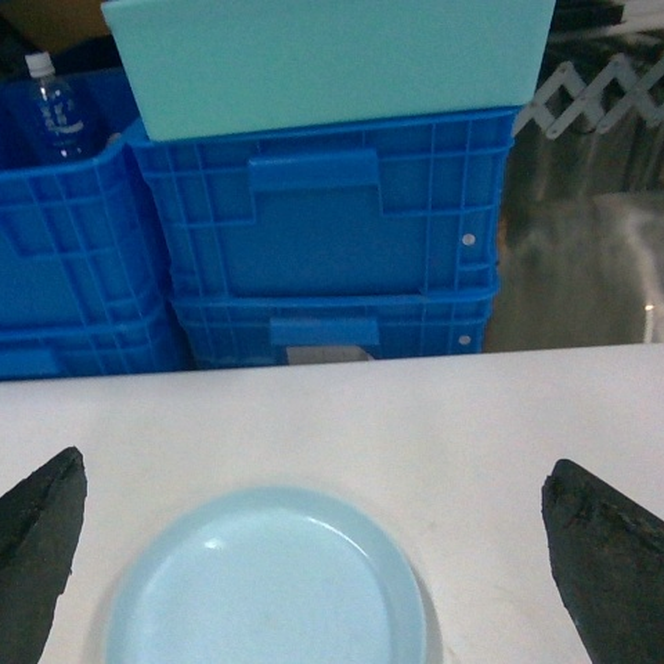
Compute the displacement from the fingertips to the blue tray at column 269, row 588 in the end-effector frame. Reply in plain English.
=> Estimate: 0.6 cm to the left, 23.3 cm down and 14.6 cm forward.
